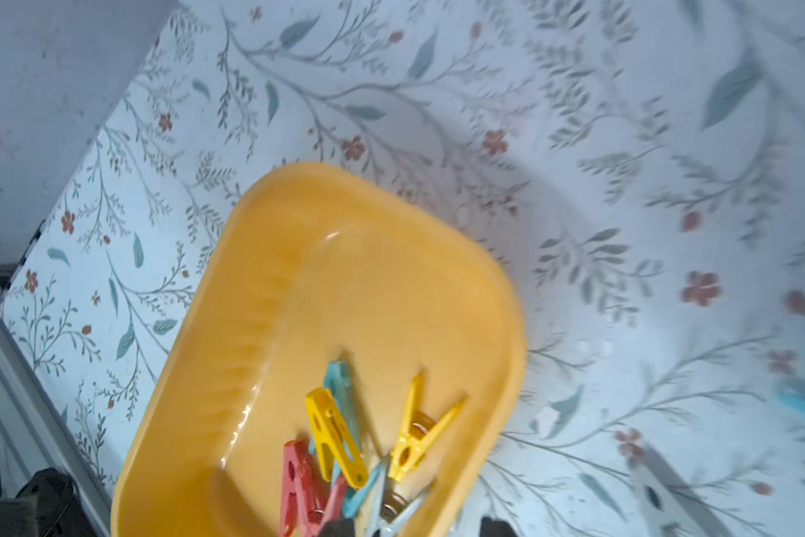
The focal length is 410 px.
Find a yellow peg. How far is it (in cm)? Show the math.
Position in the image: (332, 435)
Edge pixels: (310, 392), (351, 487)
Size in the image = √((351 - 310)² + (487 - 392)²) = 103 px
True size ≈ 5.6 cm
Distance from the camera = focal length · true size / size in the image = 410 · 5.6 / 103 = 22.3 cm
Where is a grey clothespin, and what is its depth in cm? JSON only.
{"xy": [670, 509], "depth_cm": 20.3}
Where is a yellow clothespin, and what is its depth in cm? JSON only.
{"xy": [422, 431], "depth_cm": 23.6}
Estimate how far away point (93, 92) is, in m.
0.383
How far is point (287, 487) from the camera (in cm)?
25.3
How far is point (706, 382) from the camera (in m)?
0.200
